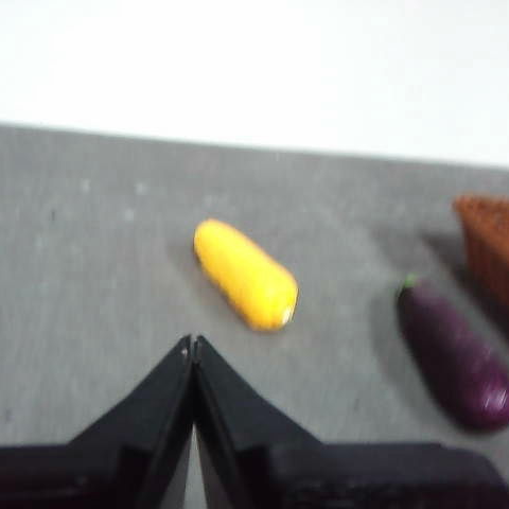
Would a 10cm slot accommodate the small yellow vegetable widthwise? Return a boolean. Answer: true
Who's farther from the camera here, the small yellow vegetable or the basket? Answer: the basket
